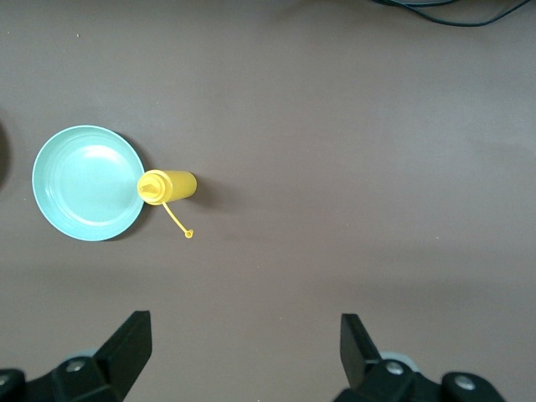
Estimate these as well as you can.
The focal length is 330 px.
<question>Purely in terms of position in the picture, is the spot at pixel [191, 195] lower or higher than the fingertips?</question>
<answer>Higher.</answer>
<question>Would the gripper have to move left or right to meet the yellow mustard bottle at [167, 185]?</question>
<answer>Left.</answer>
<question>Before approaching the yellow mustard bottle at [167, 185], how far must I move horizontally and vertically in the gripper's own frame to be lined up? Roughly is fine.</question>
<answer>Left: 0.12 m, then up: 0.05 m.</answer>
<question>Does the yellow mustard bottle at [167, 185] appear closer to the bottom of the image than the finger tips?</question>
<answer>No.</answer>
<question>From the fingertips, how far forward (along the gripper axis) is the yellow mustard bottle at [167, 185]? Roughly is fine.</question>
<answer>About 0.28 m.</answer>
